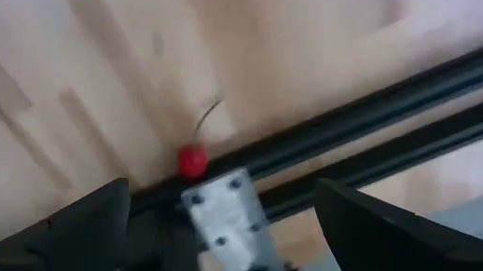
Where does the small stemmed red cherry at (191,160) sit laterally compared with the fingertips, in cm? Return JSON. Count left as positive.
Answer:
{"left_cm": 1.8}
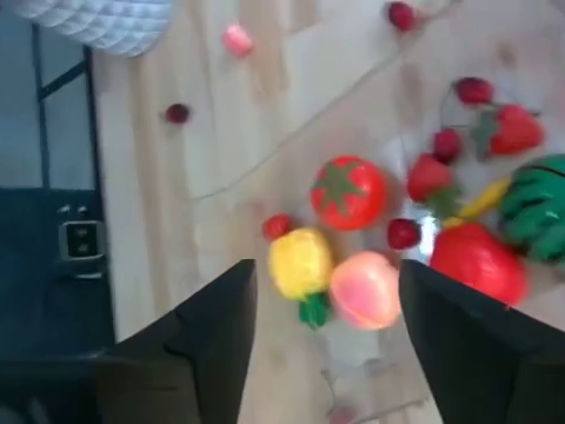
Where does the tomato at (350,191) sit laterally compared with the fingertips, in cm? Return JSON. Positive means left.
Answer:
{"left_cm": -2.1}
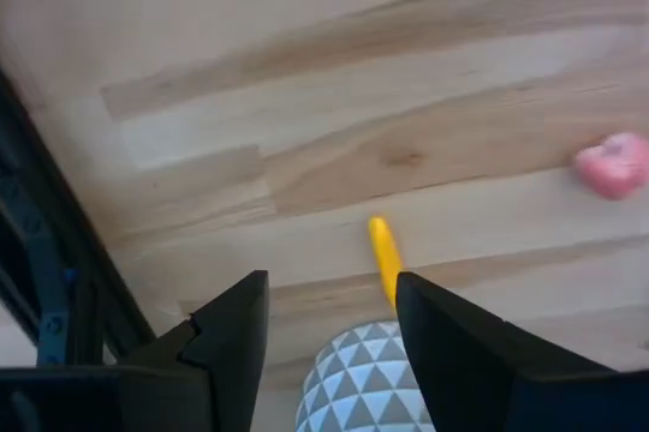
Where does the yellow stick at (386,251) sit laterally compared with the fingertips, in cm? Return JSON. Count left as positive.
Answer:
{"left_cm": -3.7}
